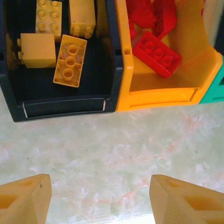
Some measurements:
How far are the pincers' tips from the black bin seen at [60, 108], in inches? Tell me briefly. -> From the fingertips, the distance to the black bin seen at [60, 108] comes to 5.2 inches.
